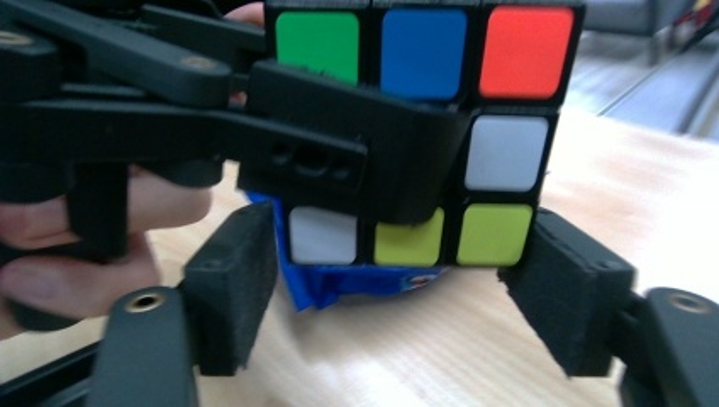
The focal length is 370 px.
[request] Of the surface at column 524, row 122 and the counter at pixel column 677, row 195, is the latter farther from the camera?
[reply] yes
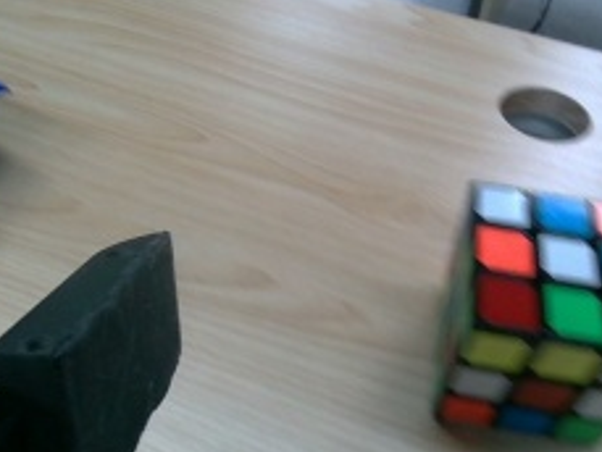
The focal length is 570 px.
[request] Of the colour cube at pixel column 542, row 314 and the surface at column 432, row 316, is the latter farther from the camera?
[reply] yes
